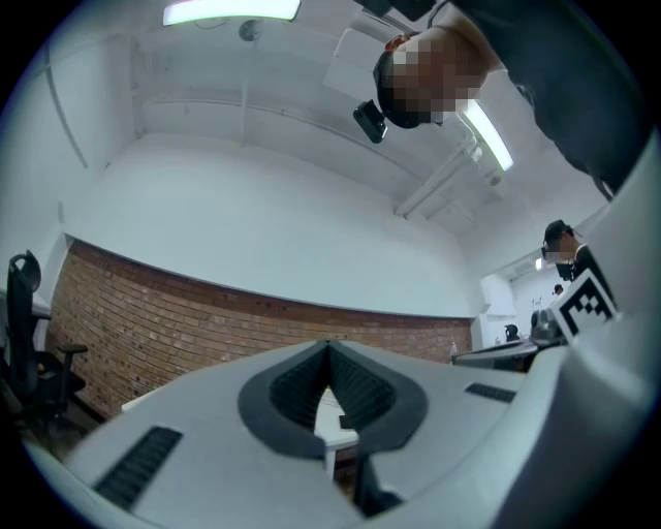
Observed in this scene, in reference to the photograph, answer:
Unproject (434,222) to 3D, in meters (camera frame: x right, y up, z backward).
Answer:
(1.809, 0.738, -2.365)

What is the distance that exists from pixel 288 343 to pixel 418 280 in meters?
1.461

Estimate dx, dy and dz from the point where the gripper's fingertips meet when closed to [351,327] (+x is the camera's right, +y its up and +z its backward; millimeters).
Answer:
(173, -467, -1139)

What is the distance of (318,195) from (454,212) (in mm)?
2347

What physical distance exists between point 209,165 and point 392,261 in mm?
2061

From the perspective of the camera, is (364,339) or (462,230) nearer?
(364,339)

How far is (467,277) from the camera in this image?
2.212 m

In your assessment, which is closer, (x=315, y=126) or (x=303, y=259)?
(x=303, y=259)

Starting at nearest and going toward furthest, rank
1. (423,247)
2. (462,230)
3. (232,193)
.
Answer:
1. (232,193)
2. (423,247)
3. (462,230)

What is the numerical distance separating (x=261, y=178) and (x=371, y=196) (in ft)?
4.207

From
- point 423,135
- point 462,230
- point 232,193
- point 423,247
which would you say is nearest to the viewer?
point 232,193

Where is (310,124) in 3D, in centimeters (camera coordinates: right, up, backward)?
(-20.7, 147.8, -129.9)

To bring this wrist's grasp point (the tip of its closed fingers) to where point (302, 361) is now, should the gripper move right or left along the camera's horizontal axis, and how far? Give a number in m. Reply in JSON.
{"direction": "left", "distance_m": 0.024}

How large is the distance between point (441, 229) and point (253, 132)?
3.148 meters

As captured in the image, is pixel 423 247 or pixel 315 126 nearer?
pixel 315 126

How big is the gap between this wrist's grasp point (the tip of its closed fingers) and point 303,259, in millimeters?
1069

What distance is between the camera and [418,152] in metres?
1.469

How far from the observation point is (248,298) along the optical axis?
103.0cm

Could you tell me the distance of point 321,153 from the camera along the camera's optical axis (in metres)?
1.579

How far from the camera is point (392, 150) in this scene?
4.902 ft

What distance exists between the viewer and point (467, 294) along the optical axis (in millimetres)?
2015

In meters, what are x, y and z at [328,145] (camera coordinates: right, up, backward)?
(-0.013, 1.347, -1.494)

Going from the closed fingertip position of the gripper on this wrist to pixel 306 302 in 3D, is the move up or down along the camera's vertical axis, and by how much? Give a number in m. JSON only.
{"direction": "down", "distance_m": 0.208}

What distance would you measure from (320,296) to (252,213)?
837 mm

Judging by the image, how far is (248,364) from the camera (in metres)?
0.068

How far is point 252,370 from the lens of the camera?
0.063m

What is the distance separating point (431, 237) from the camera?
6.902 feet
